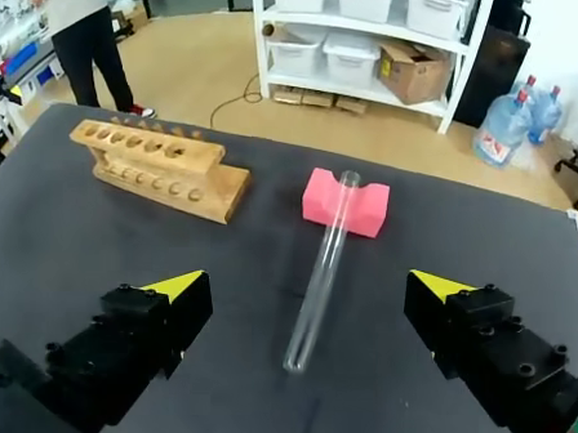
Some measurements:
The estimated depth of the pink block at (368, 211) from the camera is 249 millimeters.
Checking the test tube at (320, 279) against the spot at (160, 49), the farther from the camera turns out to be the spot at (160, 49).
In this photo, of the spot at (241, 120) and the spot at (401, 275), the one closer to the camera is the spot at (401, 275).
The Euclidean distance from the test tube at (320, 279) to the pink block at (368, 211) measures 79 millimeters.
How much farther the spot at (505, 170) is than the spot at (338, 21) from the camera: 182 millimeters.
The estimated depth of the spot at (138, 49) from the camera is 2330 millimeters.
